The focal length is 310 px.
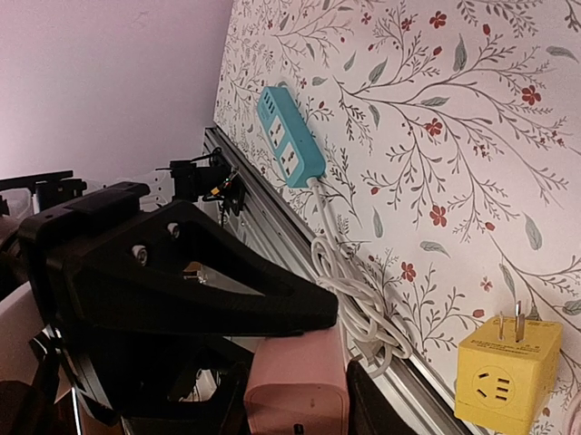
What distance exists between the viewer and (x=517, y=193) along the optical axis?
0.176 meters

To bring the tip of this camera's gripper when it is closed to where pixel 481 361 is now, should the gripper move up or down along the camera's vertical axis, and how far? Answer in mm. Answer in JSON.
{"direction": "down", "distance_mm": 35}

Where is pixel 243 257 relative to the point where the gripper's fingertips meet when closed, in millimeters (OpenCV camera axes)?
(-18, -38, 13)

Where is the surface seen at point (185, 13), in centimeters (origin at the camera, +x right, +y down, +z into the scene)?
(-24.8, -47.3, 58.7)

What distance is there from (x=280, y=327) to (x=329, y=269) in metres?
0.287

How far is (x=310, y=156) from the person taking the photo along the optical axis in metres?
0.361

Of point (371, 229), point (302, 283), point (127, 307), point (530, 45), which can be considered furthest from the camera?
point (371, 229)

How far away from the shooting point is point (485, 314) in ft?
0.664

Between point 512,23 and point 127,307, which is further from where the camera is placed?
point 512,23

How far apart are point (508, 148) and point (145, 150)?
0.781 metres

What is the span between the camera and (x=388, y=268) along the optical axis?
293 mm

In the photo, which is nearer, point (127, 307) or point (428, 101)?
point (127, 307)

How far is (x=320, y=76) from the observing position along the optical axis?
355 mm

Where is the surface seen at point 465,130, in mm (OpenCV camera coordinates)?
(133, -65, 207)

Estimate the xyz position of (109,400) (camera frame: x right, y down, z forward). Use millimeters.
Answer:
(-68, 69, 87)

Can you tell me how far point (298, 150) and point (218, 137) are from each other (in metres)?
0.404

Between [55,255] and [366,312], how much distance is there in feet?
0.907

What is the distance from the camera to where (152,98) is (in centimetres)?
67.1

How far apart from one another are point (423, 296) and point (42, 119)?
2.723 feet

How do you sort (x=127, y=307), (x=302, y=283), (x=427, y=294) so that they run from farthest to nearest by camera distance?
(x=427, y=294), (x=302, y=283), (x=127, y=307)

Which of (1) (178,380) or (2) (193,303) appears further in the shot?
(1) (178,380)

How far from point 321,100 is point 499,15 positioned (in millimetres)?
232

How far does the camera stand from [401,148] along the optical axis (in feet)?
0.870

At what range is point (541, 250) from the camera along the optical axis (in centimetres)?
16.2

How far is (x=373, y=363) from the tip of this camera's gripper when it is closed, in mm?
266

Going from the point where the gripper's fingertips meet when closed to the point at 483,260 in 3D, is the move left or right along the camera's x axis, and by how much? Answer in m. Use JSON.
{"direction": "right", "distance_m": 0.145}

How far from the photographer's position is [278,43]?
434mm
